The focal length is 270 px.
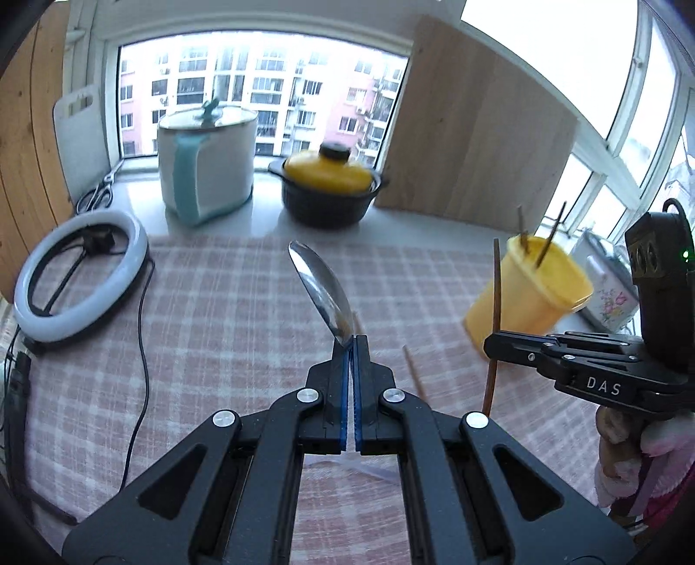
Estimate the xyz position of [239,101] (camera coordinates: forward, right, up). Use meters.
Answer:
(0.440, -0.227, 0.362)

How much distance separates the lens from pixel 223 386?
21.6 cm

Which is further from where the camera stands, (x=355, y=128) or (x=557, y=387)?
(x=355, y=128)

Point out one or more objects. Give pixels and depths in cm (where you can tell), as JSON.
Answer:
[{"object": "white cooker", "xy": [206, 174], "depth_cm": 31.0}, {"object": "ring light", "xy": [82, 278]}, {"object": "yellow cup", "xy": [530, 295], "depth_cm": 23.6}, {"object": "checked tablecloth", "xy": [217, 330], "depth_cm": 25.5}, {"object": "yellow-lidded pot", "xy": [328, 187], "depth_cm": 37.5}]

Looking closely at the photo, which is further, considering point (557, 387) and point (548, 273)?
point (548, 273)

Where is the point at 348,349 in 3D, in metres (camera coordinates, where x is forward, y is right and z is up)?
(0.111, 0.000, -0.032)

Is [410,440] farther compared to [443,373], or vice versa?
[443,373]

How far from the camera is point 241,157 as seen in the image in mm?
354

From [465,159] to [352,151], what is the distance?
25.9cm

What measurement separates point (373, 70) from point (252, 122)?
0.298 metres

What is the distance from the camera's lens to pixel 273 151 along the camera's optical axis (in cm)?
54.2

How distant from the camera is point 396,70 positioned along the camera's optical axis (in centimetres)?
43.9

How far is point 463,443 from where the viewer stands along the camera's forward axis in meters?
0.061

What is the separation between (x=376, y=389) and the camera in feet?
0.286

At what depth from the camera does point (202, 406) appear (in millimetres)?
196

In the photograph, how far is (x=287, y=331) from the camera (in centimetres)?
27.9

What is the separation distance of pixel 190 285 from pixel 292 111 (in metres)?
0.421

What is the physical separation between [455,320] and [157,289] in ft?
1.293
